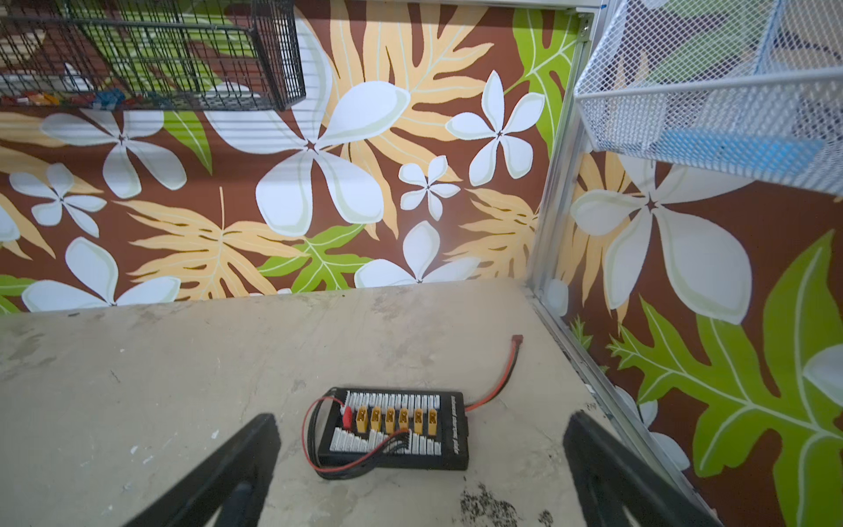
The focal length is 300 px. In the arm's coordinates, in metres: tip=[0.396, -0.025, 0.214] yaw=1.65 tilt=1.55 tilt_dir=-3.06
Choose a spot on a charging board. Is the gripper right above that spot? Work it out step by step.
Charging board: pixel (397, 425)
Going straight down, the gripper lands: below the image
Gap right in the image ~ -0.023 m
Gap up in the image ~ 0.127 m
Image right, in the arm's axes = (cos(yaw), sin(yaw)) = (cos(1.65), sin(1.65)) = (-0.079, 0.997)
Image up, in the arm's axes = (-sin(yaw), cos(yaw)) = (-0.997, -0.079)
Move = gap right * image right + gap up * image up = -0.023 * (-0.079, 0.997) + 0.127 * (-0.997, -0.079) = (-0.125, -0.033) m
Target = tip + move = (0.396, -0.025) + (-0.125, -0.033) = (0.271, -0.058) m
Length of the move = sqrt((-0.125)**2 + (-0.033)**2) = 0.129 m
Lined up (within 0.02 m)? 0.129 >= 0.02, so no
